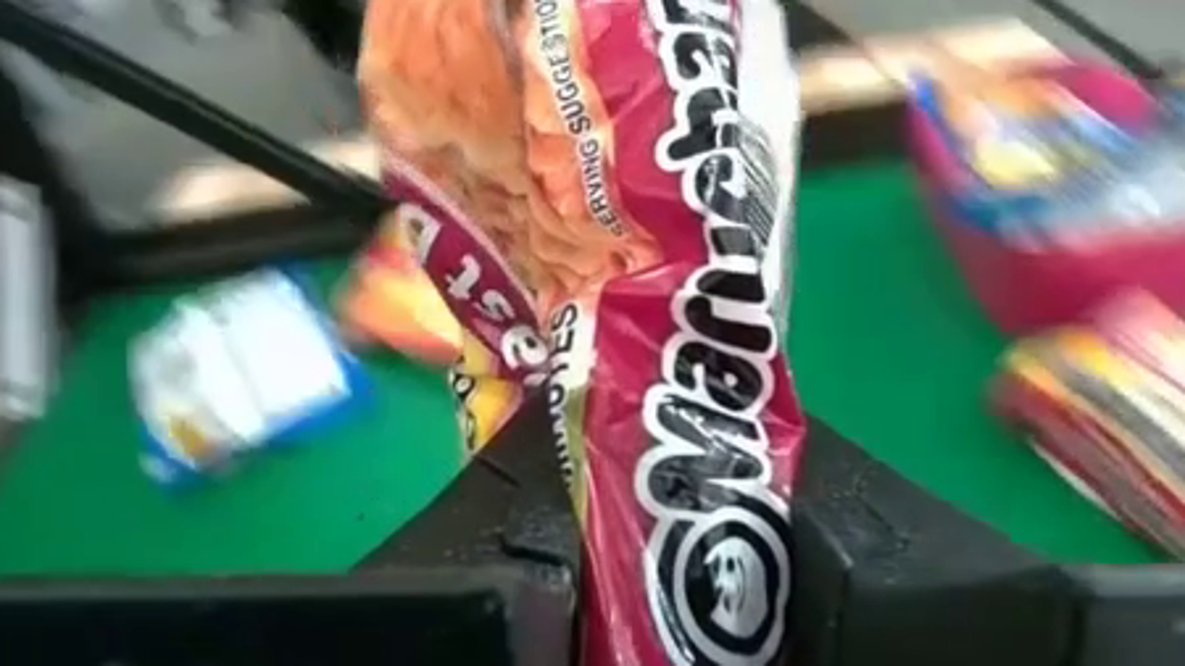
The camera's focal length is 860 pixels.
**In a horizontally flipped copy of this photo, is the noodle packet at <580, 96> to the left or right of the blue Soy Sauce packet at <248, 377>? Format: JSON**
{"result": "left"}

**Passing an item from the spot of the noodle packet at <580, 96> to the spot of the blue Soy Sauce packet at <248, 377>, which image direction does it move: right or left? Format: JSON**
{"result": "left"}

